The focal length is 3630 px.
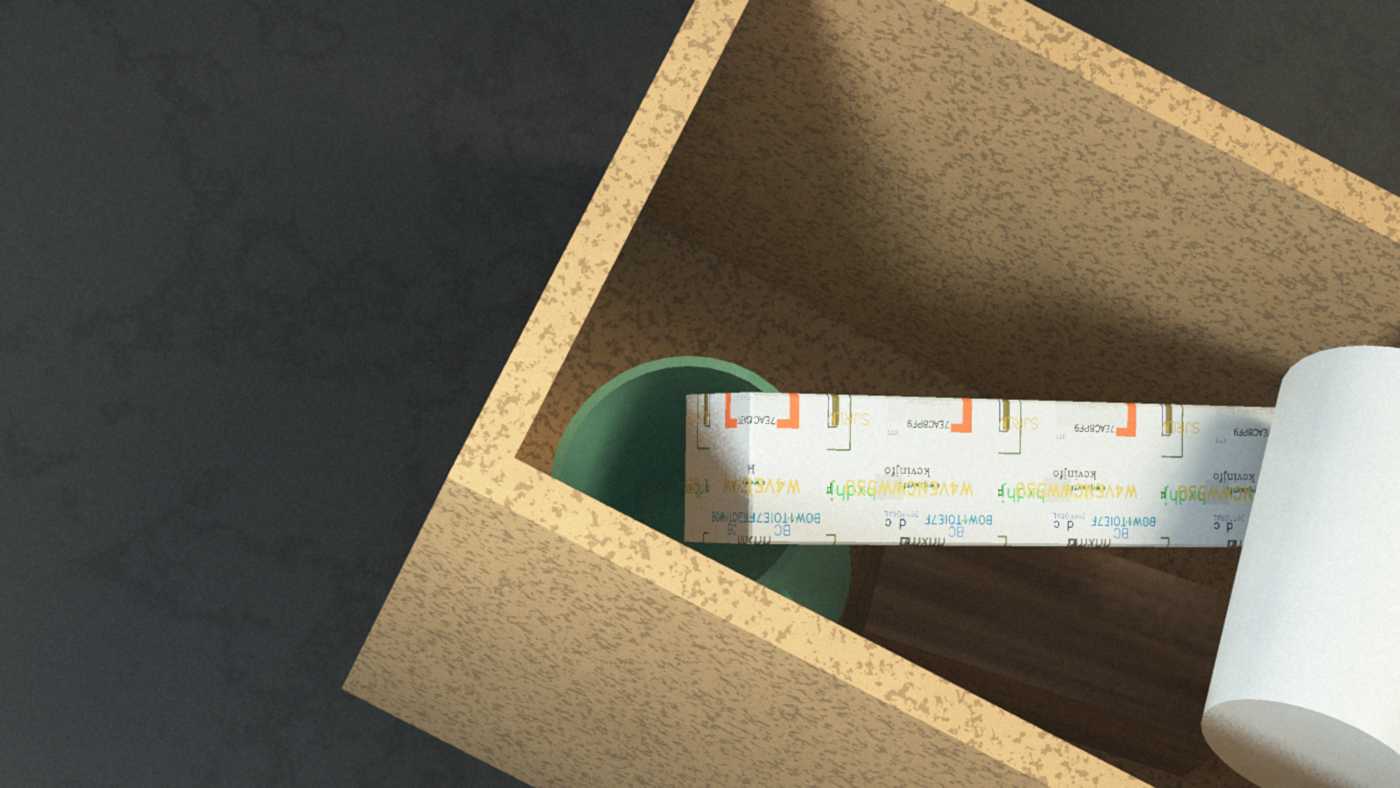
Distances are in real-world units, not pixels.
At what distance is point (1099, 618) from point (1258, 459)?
0.352 feet

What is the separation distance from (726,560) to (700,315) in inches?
3.94

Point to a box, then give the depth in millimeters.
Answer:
(968, 471), 1002 millimeters

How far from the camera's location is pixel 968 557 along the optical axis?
1132mm

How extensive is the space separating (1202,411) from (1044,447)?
5.5 centimetres

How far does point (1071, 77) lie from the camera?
99.6 cm

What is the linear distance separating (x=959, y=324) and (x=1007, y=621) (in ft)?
0.323

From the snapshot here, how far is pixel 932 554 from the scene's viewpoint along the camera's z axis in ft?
3.706

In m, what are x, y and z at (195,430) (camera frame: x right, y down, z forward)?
(-0.158, 0.011, 1.137)

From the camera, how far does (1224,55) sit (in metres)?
1.260

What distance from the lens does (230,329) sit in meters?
1.150

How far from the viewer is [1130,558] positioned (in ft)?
3.899

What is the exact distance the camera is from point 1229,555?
119.6 centimetres

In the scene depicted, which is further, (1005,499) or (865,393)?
(865,393)

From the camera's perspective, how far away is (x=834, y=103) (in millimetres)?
1067

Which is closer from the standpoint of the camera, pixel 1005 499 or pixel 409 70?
pixel 1005 499

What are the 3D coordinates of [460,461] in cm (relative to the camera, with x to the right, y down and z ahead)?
(-6.1, 1.7, 91.9)
